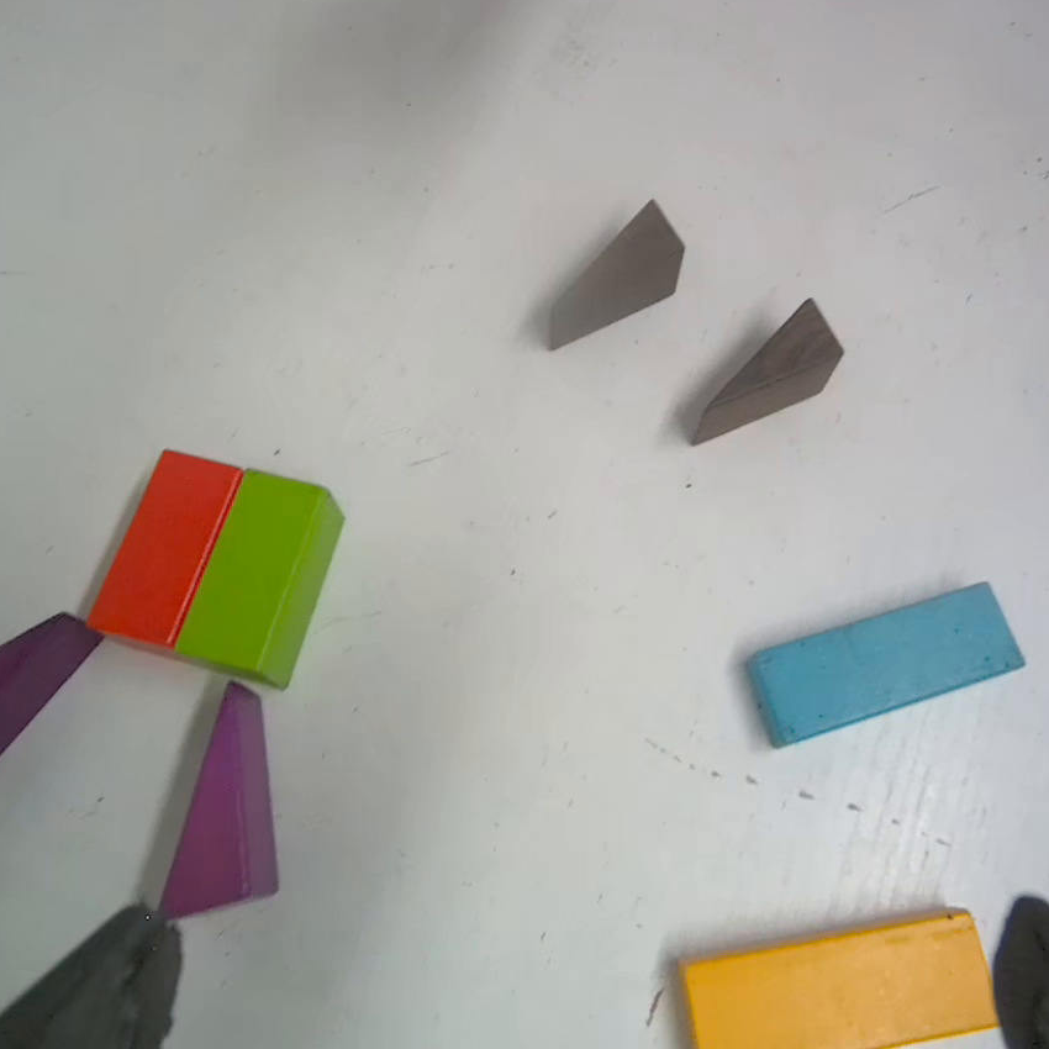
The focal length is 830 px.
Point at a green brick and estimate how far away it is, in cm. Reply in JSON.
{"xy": [257, 591], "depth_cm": 26.6}
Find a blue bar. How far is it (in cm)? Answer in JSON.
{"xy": [915, 653], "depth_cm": 28.4}
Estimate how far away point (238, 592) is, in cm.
26.6
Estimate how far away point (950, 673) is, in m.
0.283
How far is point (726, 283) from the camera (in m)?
0.354
